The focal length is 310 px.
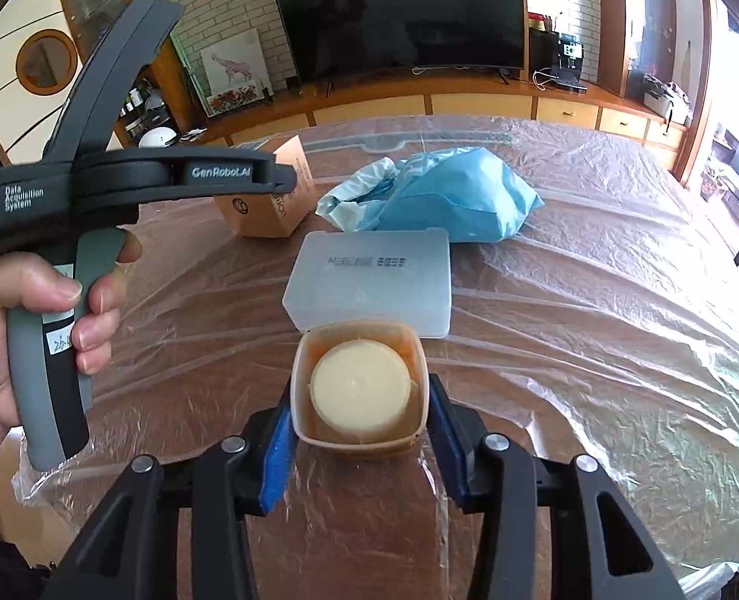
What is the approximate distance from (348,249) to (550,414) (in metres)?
0.13

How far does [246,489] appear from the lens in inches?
2.42

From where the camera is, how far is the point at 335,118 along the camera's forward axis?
4.408ft

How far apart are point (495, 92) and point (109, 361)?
1694 millimetres

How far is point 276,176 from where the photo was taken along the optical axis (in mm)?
120

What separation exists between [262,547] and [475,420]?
10.8 centimetres

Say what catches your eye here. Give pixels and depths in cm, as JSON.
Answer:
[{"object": "small orange plastic tub", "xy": [359, 387], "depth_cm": 10.5}, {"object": "translucent white flat container", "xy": [376, 280], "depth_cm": 14.7}]

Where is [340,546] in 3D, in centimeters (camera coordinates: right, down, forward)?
(-1.2, 10.1, 9.9)

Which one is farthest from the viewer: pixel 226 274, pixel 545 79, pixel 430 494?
pixel 545 79

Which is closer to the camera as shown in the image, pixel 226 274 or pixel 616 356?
pixel 616 356

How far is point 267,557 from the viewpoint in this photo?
0.10m

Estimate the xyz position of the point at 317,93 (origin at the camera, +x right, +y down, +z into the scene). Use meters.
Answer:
(-0.272, -1.092, 1.381)

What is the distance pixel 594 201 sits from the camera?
0.20 meters

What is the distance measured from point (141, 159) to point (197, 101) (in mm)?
2099

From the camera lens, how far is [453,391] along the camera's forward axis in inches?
5.23

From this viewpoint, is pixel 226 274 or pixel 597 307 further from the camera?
pixel 226 274

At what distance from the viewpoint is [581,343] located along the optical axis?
13.4 cm

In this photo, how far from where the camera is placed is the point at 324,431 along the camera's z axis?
99 millimetres
